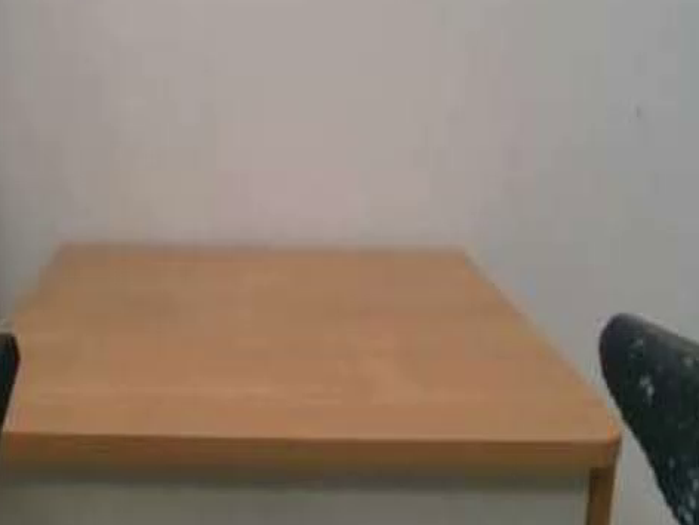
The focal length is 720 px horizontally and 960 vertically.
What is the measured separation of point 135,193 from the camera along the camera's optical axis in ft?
2.275

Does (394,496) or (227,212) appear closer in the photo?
(394,496)

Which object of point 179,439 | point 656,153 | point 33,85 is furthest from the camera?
point 656,153

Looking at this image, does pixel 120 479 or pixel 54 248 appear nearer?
pixel 120 479

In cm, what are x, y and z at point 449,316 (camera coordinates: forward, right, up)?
(56.2, 7.4, -3.1)

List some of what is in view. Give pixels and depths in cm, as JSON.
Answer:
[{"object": "table", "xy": [296, 353], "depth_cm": 49.1}]

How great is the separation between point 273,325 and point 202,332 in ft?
0.175

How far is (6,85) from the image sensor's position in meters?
0.654

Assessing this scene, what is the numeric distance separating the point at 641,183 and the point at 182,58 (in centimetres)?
46.9

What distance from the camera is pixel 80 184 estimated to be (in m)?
0.684

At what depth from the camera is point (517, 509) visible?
44.3cm

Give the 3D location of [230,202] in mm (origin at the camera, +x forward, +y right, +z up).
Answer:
(709, -120, 44)

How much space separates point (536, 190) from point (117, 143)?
0.419 metres

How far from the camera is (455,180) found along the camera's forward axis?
2.431 feet

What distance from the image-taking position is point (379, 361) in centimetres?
49.0

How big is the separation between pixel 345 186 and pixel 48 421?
39.6cm

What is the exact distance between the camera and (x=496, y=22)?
0.716 meters

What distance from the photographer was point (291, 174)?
0.713m
